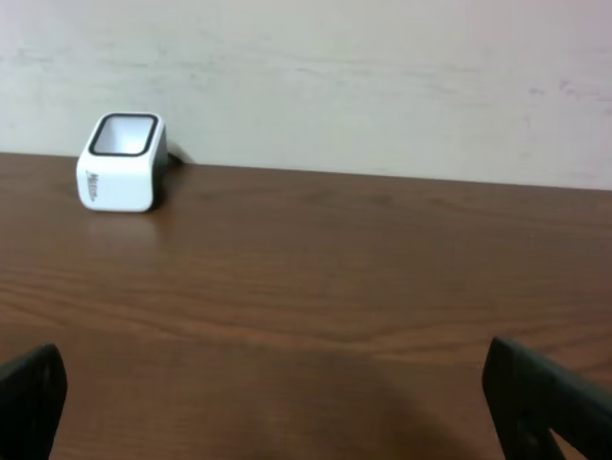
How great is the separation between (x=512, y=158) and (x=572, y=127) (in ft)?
0.25

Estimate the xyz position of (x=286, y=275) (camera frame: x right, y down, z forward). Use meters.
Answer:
(-0.019, 0.043, 0.398)

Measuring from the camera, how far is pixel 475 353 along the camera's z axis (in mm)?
336

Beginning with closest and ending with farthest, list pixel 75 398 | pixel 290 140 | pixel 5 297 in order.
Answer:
pixel 75 398 < pixel 5 297 < pixel 290 140

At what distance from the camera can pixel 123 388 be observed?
0.27 metres

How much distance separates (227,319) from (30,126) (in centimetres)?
47.1

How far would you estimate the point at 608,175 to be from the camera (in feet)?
1.93

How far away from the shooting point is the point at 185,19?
0.50 meters

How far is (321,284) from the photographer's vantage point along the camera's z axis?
39.1 cm

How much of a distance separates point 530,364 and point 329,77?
498 mm

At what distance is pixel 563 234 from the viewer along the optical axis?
0.51 meters

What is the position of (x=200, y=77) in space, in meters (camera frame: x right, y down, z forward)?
(-0.139, -0.199, 0.533)

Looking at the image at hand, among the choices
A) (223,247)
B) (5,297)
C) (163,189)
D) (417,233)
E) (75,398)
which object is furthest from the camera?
(163,189)

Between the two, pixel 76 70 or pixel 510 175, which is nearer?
pixel 76 70

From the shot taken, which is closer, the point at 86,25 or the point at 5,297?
the point at 5,297

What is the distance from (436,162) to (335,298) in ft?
0.98

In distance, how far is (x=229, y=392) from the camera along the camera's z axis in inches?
11.10

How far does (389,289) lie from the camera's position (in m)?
0.39

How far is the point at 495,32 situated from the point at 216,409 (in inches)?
19.76

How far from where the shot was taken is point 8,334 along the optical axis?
30.1 cm

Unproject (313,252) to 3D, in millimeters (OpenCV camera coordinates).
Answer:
(7, 23, 434)

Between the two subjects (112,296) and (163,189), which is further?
(163,189)

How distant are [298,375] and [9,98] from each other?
57.0 cm
